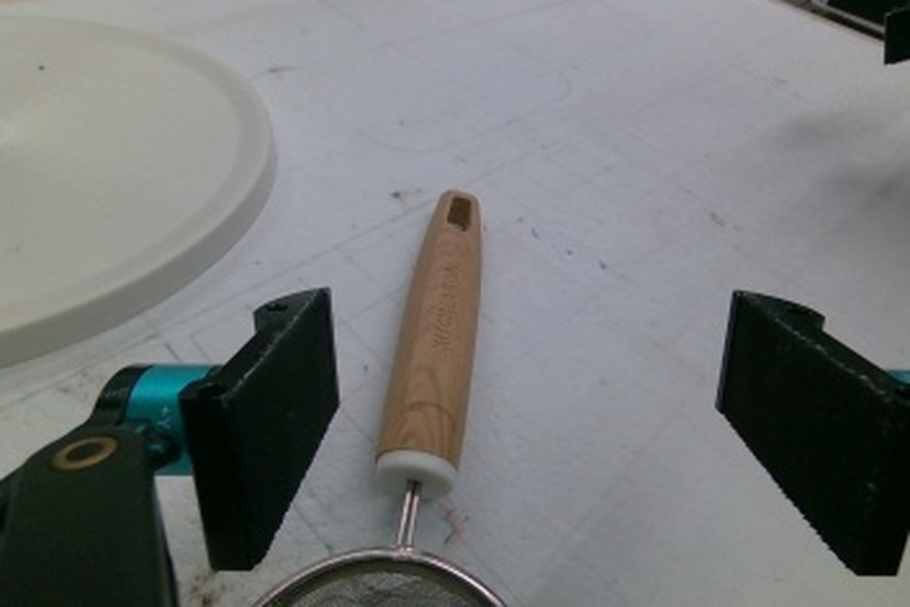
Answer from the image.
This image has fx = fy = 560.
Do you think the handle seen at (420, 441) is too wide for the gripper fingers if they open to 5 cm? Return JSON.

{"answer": false}

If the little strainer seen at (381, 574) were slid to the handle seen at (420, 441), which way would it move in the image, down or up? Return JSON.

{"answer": "up"}

